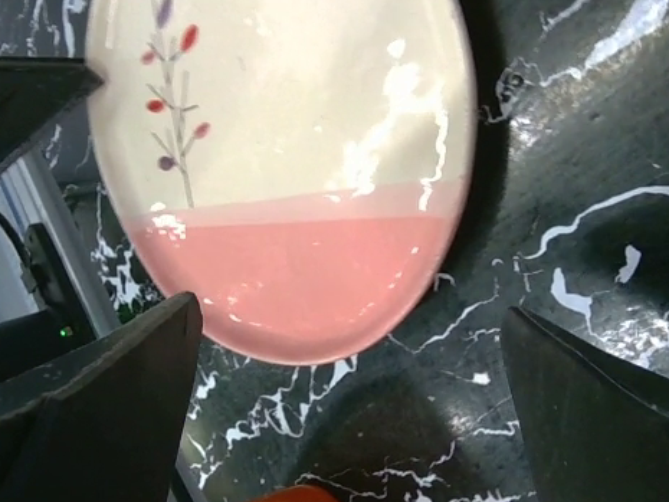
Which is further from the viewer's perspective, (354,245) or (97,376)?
(354,245)

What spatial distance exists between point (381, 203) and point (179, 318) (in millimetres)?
92

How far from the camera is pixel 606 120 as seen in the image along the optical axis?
0.491ft

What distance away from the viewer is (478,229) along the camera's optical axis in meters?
0.19

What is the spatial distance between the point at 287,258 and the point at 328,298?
0.085 ft

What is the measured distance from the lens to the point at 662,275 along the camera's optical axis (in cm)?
14.9

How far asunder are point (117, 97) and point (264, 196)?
0.342ft

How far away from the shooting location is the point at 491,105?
172 mm

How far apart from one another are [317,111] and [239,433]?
203 mm

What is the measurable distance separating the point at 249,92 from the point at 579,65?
12.8 centimetres

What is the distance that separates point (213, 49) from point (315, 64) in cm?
5.5

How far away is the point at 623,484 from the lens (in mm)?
81

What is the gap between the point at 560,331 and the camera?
0.11m

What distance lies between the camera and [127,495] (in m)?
0.10

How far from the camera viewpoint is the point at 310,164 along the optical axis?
0.714 ft

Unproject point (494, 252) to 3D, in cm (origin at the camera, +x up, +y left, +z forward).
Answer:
(0.0, -5.2, 18.4)

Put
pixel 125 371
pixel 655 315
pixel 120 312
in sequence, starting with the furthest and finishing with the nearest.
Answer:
pixel 120 312 > pixel 655 315 > pixel 125 371

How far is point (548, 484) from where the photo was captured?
11.2 centimetres

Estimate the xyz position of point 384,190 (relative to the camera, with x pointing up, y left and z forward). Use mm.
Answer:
(21, -18, 197)

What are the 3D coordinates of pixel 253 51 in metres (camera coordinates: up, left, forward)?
(0.079, 0.032, 0.220)

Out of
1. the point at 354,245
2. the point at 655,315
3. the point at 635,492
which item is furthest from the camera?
the point at 354,245

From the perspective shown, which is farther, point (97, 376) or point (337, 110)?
point (337, 110)

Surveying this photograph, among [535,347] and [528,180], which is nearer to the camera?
[535,347]
